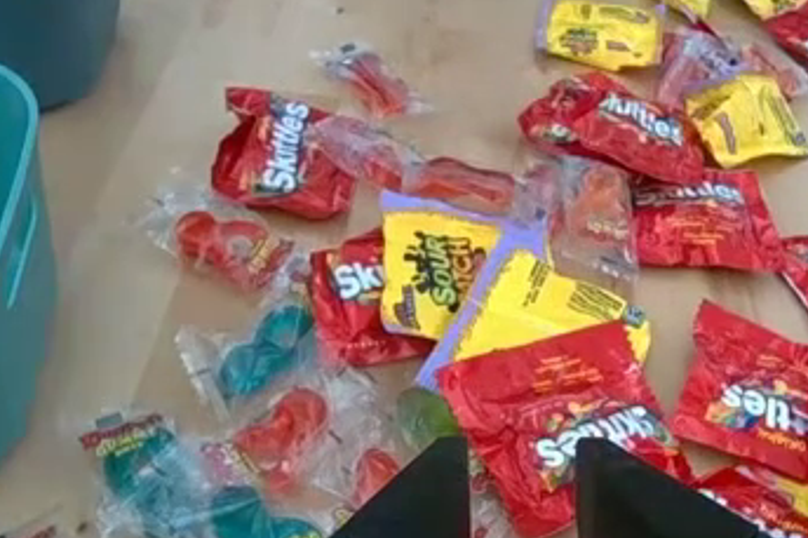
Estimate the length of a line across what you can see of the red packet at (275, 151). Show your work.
Physical span ~ 5.1 cm
Endpoints: (221, 142), (332, 162)
Apparent span = sqrt((332 - 221)**2 + (162 - 142)**2) = 113 px
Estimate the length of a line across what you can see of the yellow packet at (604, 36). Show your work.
Physical span ~ 7.5 cm
Endpoints: (539, 27), (658, 44)
Apparent span = sqrt((658 - 539)**2 + (44 - 27)**2) = 120 px
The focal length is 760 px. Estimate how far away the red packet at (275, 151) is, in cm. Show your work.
Depth = focal length * physical span / apparent span = 760 * 5.1 / 113 = 34.3 cm
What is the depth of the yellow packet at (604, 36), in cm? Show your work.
Depth = focal length * physical span / apparent span = 760 * 7.5 / 120 = 47.5 cm
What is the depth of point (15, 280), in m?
0.229
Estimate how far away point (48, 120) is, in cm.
36.7
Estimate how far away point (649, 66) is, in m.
0.473
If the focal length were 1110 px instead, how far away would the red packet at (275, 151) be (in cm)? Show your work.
Depth = focal length * physical span / apparent span = 1110 * 5.1 / 113 = 50.1 cm
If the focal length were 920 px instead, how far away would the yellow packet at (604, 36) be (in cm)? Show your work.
Depth = focal length * physical span / apparent span = 920 * 7.5 / 120 = 57.5 cm
